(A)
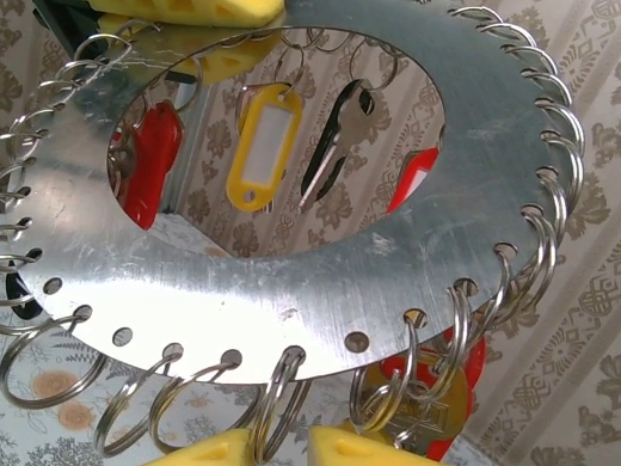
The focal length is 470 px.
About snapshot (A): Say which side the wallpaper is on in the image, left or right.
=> right
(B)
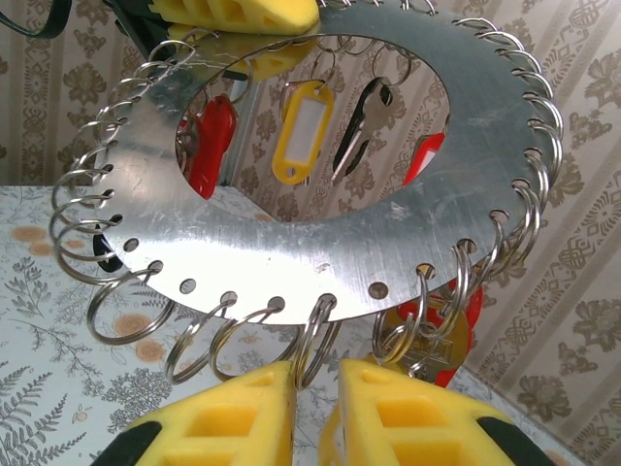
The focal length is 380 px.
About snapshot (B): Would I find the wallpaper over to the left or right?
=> right
